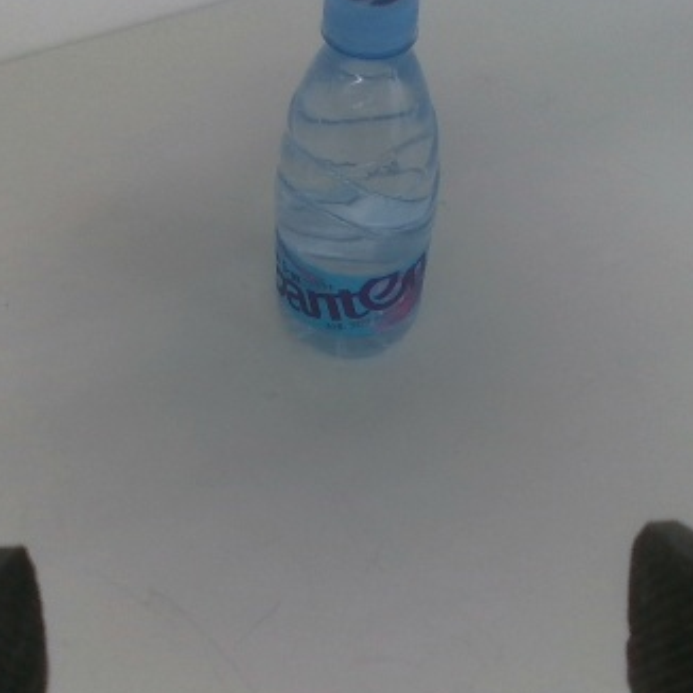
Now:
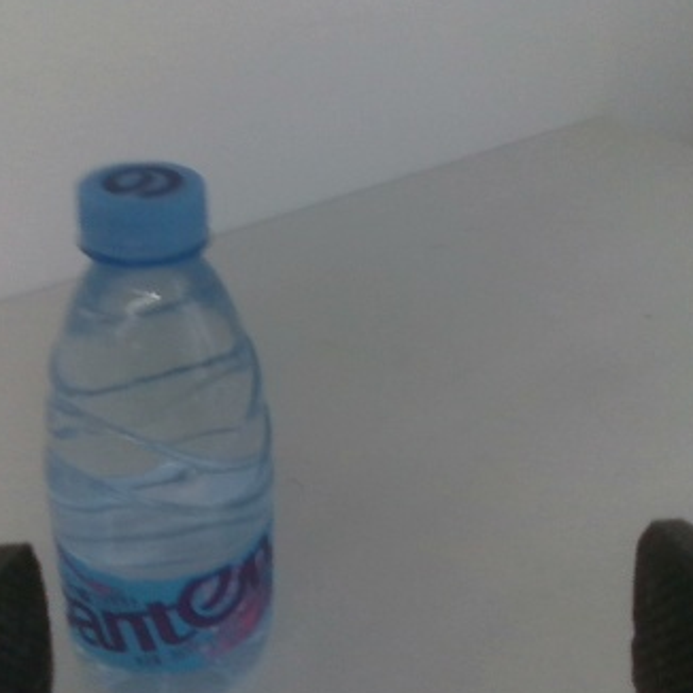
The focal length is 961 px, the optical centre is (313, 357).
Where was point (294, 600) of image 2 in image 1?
[436, 293]
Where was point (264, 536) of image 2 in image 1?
[423, 253]
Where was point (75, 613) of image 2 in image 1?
[287, 288]
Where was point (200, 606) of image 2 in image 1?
[374, 296]
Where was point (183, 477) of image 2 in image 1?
[376, 207]
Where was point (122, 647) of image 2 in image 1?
[317, 315]
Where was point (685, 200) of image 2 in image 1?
out of view
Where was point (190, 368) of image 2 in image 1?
[390, 132]
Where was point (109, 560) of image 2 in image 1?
[316, 257]
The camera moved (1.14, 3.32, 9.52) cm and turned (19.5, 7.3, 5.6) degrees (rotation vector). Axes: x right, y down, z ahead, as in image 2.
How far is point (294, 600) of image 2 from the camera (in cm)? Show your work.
In image 1: (436, 293)
Lens distortion: small
With the camera's turn undone = (436, 293) rotated by (-19.5, -7.3, -5.6) degrees = (323, 620)
Parallax in x = 323 - 294 = 29 px
Pixels from centre = 323 - 313 = 10 px
Depth = (focal length * move right - pixels from centre * move ahead) / parallax = (961 * 1.14 - 10 * 9.52) / 29 = (1095.54 - 95.2) / 29 = 1000.34 / 29 = 34.5 cm
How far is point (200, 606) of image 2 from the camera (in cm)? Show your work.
In image 1: (374, 296)
Lens distortion: small
With the camera's turn undone = (374, 296) rotated by (-19.5, -7.3, -5.6) degrees = (260, 630)
Parallax in x = 260 - 200 = 60 px
Pixels from centre = 260 - 313 = -53 px
Depth = (focal length * move right - pixels from centre * move ahead) / parallax = (961 * 1.14 - (-53) * 9.52) / 60 = (1095.54 - (-504.56)) / 60 = 1600.1 / 60 = 26.7 cm
